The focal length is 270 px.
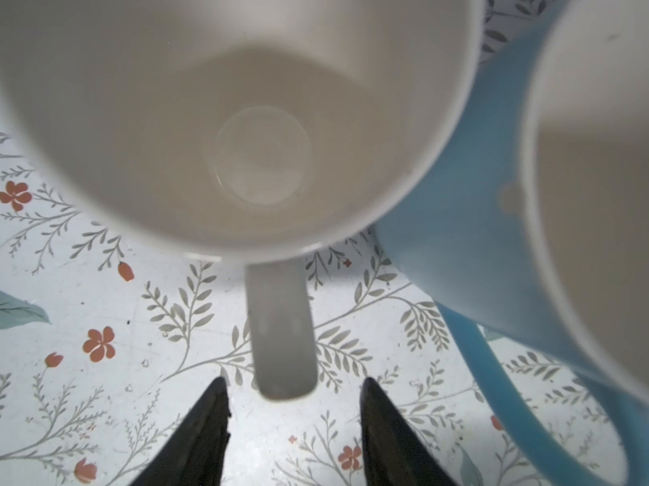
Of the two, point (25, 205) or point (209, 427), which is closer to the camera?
point (209, 427)

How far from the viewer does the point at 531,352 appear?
170 millimetres

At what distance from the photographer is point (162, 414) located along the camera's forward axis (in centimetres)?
13.4

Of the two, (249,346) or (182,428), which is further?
(249,346)

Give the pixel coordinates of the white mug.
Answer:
(231, 126)

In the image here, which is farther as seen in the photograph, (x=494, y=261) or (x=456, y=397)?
(x=456, y=397)

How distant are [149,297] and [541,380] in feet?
0.724

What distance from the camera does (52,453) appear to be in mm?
125

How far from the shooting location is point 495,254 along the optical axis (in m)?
0.057

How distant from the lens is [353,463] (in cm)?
15.3

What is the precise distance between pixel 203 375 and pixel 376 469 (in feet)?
0.309

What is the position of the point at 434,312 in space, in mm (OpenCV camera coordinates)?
(59, 36, 159)

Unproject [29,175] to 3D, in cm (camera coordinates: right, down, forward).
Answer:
(-14.8, -3.2, 12.0)

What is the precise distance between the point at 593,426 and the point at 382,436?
6.92 inches

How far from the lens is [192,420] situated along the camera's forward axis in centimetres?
7.1

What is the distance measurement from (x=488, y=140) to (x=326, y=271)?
0.344 ft

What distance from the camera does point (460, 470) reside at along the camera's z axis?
6.44 inches

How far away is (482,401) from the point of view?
6.50 inches
